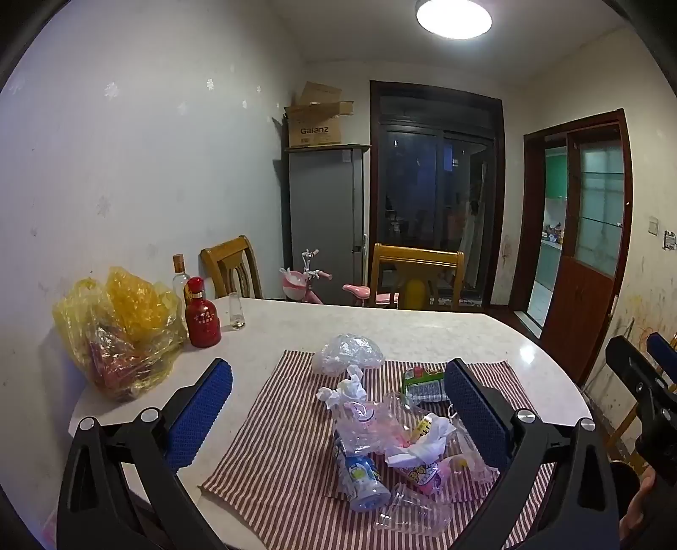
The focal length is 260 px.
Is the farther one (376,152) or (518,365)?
(376,152)

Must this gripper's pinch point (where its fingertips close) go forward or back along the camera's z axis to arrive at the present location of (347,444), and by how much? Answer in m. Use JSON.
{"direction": "forward", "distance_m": 0.180}

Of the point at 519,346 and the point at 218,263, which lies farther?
the point at 218,263

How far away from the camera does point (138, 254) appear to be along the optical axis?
677mm

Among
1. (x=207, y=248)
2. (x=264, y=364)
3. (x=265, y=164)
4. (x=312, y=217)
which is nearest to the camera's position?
(x=264, y=364)

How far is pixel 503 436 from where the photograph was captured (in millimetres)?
63

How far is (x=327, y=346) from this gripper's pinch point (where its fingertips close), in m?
0.433

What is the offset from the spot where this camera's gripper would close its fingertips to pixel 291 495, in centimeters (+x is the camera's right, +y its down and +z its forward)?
(-6.6, 27.1, 15.5)

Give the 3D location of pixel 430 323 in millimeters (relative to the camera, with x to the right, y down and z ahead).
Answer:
(310, 123, 824)

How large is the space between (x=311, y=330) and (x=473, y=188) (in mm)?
2730

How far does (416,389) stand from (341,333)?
1.090 ft

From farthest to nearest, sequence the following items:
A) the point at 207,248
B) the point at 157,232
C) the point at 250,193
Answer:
the point at 250,193 > the point at 207,248 > the point at 157,232

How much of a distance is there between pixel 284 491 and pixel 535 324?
10.081ft

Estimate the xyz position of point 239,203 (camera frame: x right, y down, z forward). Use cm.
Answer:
(-55.4, -46.7, 135.0)

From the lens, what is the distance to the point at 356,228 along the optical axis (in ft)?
6.470

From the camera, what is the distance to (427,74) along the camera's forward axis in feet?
6.530

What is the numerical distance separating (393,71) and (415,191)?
1410 mm

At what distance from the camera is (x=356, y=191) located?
1874 mm

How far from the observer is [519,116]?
1.945 metres

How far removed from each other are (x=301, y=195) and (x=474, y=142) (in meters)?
2.079

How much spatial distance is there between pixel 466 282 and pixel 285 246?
2.229 metres

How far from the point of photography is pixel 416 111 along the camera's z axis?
2.296 metres

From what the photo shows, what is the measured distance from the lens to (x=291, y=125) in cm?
175.9

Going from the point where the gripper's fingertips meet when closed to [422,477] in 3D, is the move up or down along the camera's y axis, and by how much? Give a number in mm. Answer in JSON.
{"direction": "down", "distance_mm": 232}

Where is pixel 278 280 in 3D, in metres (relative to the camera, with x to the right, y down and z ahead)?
(-0.473, -0.045, 2.055)

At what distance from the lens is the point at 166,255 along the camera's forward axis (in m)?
0.823
